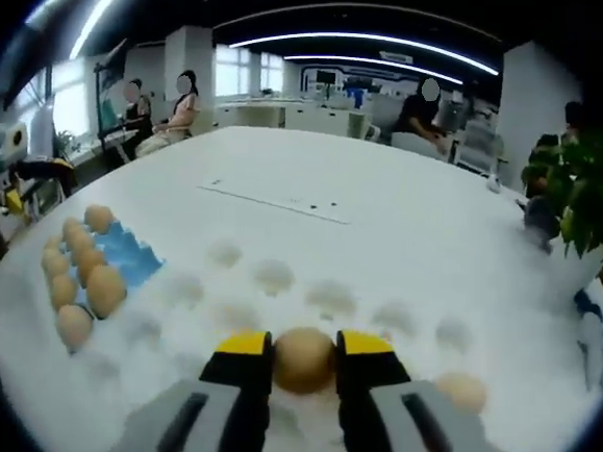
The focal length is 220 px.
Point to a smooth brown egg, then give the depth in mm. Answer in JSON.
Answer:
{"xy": [303, 359], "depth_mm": 91}

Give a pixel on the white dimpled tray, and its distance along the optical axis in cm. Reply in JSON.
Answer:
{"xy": [281, 285], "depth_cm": 18.4}

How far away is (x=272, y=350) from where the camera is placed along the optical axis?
9.9 cm

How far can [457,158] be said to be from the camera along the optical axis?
1.84 meters

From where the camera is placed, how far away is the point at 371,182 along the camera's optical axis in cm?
41.8

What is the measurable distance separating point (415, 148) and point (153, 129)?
265.1 cm

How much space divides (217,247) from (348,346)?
0.16 m

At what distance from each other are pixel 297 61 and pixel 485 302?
6738 mm

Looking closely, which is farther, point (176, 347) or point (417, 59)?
point (417, 59)

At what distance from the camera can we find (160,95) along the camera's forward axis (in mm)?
3163

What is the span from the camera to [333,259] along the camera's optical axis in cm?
23.5

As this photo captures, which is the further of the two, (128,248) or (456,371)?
(128,248)

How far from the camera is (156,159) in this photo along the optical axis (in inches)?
21.87

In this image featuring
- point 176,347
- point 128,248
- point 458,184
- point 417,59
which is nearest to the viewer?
point 176,347

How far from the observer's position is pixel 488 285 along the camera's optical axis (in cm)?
19.3

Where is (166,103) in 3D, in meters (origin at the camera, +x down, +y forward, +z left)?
(-2.514, 3.321, 2.772)

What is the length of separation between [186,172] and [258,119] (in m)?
3.09

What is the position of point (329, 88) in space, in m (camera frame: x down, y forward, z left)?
(-3.506, 4.721, -0.699)

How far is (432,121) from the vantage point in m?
1.60
